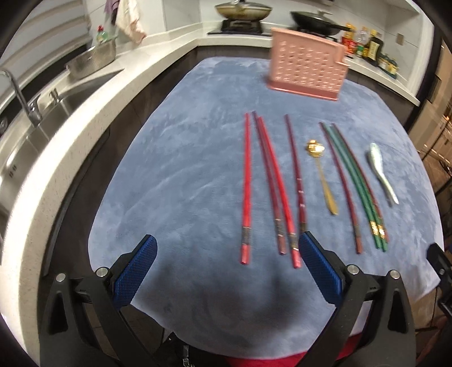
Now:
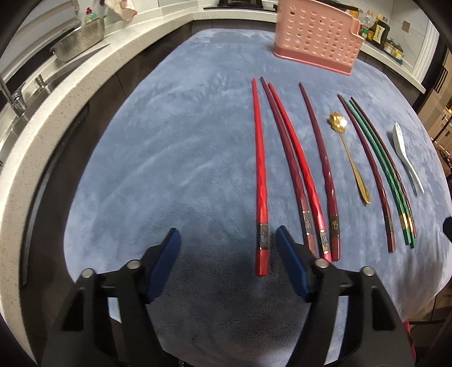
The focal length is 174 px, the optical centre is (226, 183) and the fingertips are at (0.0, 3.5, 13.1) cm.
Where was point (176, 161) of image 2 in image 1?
[186, 182]
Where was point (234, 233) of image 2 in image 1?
[226, 233]
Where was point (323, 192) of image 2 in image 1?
[294, 206]
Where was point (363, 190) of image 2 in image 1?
[331, 204]
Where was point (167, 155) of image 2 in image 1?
[178, 177]
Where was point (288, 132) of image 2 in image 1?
[270, 159]
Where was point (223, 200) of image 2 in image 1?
[219, 210]
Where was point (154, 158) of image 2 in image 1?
[169, 178]
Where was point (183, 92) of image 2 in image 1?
[190, 124]
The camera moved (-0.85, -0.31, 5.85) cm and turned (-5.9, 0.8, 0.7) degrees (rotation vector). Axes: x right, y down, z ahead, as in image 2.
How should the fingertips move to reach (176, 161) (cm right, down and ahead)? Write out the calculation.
In image 1: (186, 182)
Lens distortion: small
Without the rotation = (186, 182) rotated by (5.9, -0.8, -0.7) degrees = (183, 164)
Shift in x = 183 − 176 = 7 px, too small to triangulate
Depth by eye ≈ 15.8 cm
Right of the camera = (x − centre x) × depth / focal length = (176 − 226) × 15.8 / 174 = -4.5 cm
Down from the camera = (y − centre y) × depth / focal length = (161 − 183) × 15.8 / 174 = -2.0 cm
Offset = (right, down, depth) − fingertips = (-4.5, -2.0, 15.8) − (0.0, 3.5, 13.1) = (-4.5, -5.5, 2.7) cm
Is that point where the fingertips would close? no
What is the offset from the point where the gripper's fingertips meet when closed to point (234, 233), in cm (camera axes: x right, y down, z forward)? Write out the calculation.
In image 1: (226, 233)
Lens distortion: small
Without the rotation = (226, 233) rotated by (5.9, -0.8, -0.7) degrees = (224, 214)
Shift in y = 214 − 233 = -19 px
Pixels from centre = 214 − 183 = 31 px
Depth = (focal length × move down − pixels from centre × move ahead) / shift = (174 × (-0.31) − 31 × 5.85) / (-19) = (-53.94 − 181.35) / (-19) = -235.29 / (-19) = 12.4 cm
Right of the camera = (x − centre x) × depth / focal length = (234 − 226) × 12.4 / 174 = 0.6 cm
Down from the camera = (y − centre y) × depth / focal length = (233 − 183) × 12.4 / 174 = 3.6 cm
Offset = (right, down, depth) − fingertips = (0.6, 3.6, 12.4) − (0.0, 3.5, 13.1) = (0.6, 0.1, -0.7) cm
Is that point where the fingertips would close? yes
